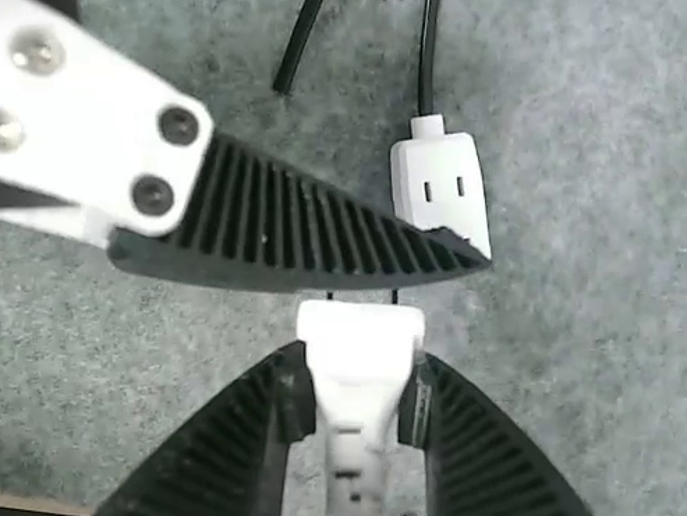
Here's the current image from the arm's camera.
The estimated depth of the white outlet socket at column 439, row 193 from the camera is 0.219 m.
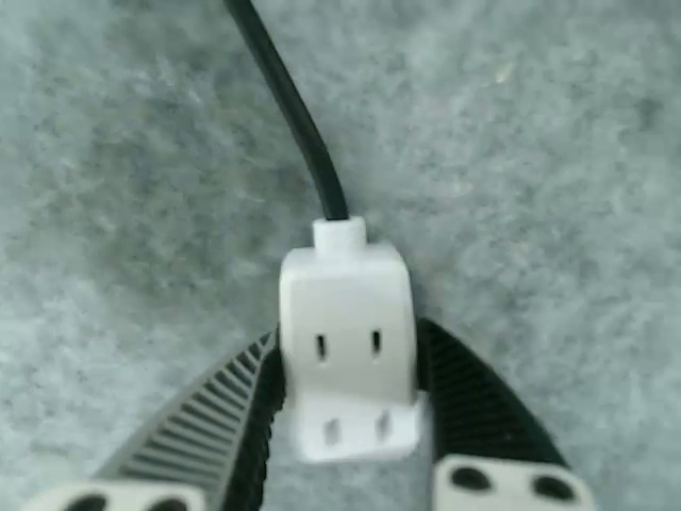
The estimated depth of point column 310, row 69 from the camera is 0.105 m.
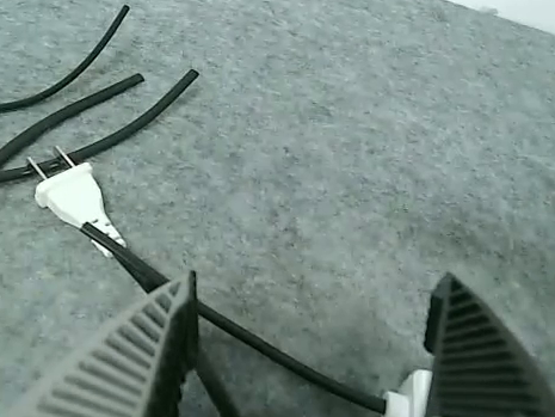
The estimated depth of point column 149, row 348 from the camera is 0.099 m.
